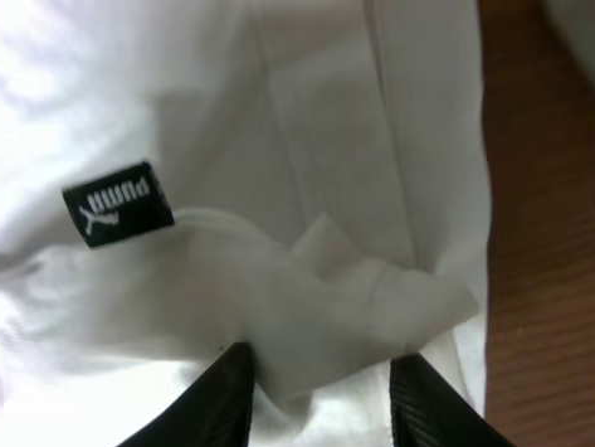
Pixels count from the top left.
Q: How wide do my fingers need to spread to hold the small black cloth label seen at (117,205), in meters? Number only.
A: 0.016
